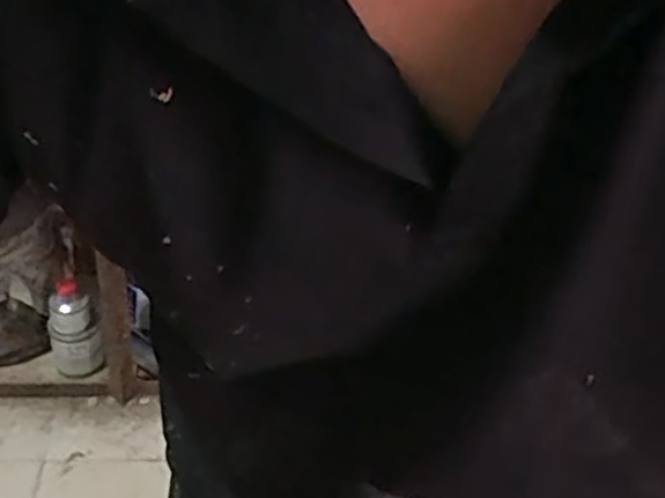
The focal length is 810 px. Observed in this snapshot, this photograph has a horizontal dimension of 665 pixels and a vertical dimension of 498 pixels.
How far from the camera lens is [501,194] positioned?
235mm

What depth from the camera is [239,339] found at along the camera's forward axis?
1.025ft

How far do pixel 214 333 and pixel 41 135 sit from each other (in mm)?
99

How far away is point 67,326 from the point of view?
61.36 inches

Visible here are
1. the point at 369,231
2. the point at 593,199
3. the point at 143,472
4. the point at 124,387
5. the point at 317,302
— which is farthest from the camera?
the point at 124,387

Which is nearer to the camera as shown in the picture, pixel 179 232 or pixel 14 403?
pixel 179 232

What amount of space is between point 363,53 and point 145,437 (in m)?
1.466

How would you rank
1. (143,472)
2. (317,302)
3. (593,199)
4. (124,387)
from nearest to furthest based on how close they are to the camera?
(593,199) → (317,302) → (143,472) → (124,387)

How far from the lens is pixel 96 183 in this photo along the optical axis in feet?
0.889

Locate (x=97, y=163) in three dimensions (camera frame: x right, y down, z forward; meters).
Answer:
(-0.078, -0.028, 0.264)

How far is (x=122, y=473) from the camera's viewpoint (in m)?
1.489

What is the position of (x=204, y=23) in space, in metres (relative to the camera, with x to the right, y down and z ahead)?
(-0.034, -0.059, 0.212)

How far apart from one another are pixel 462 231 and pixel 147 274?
0.118 m

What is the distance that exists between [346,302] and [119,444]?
1.381 metres

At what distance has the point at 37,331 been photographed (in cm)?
167.5

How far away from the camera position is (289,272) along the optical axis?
271 mm

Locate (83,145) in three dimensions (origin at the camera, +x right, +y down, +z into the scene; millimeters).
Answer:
(-81, -34, 261)

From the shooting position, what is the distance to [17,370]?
64.27 inches

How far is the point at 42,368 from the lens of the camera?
65.40 inches

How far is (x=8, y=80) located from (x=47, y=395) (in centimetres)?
148.8

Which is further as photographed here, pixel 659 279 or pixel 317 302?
pixel 317 302

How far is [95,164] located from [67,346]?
4.622 feet
